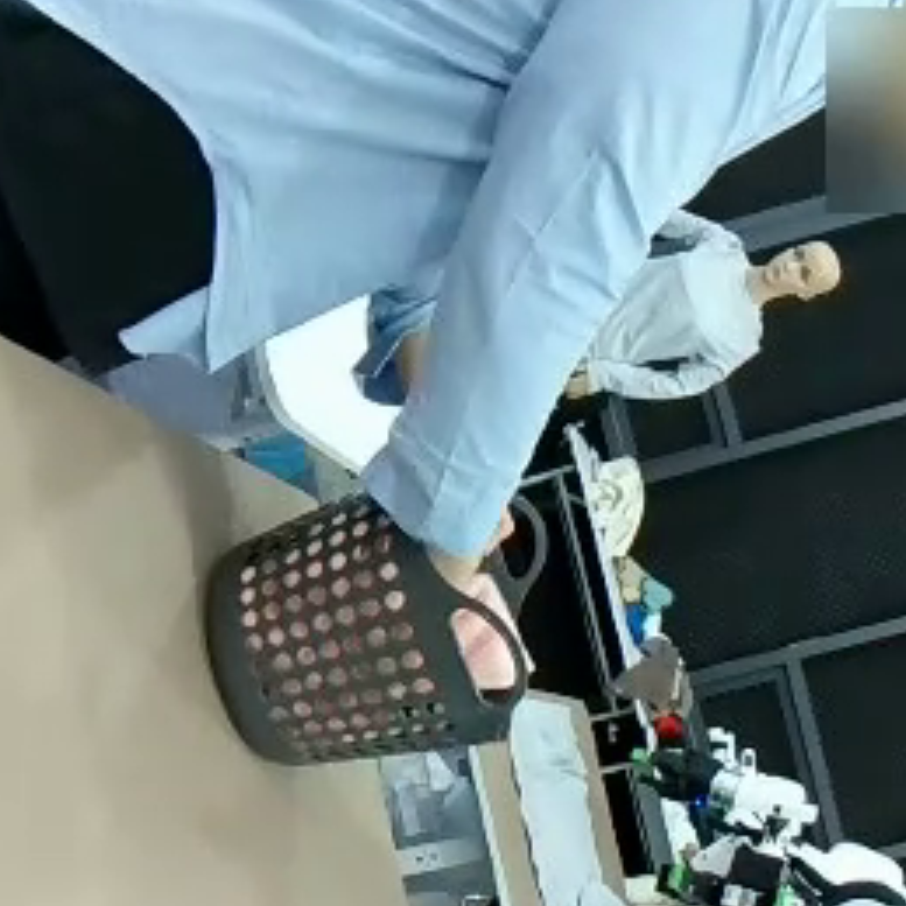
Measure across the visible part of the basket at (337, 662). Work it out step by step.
Real span ≈ 19.5 cm
Opposite edges: (345, 502), (381, 752)
Span in the image = √((381 − 345)² + (752 − 502)²) = 253 px
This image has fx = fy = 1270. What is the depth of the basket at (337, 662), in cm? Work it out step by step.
Distance from the camera = focal length × real span / span in the image = 1270 × 19.5 / 253 = 97.9 cm
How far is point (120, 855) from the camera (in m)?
0.772
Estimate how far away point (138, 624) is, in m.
0.877
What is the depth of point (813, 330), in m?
4.982
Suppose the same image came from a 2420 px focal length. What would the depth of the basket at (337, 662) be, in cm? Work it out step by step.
Distance from the camera = focal length × real span / span in the image = 2420 × 19.5 / 253 = 186.5 cm
